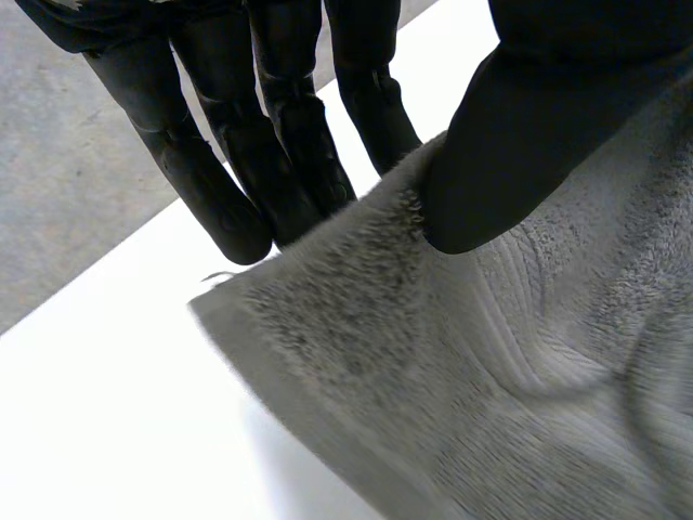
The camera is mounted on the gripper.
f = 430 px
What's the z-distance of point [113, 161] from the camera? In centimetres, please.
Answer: 55.8 centimetres
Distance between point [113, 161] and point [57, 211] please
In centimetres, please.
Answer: 9.6 centimetres
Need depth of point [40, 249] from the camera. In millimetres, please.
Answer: 563 millimetres
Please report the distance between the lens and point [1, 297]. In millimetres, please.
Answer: 563 millimetres
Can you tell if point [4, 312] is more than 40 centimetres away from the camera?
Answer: yes
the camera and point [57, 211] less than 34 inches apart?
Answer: yes
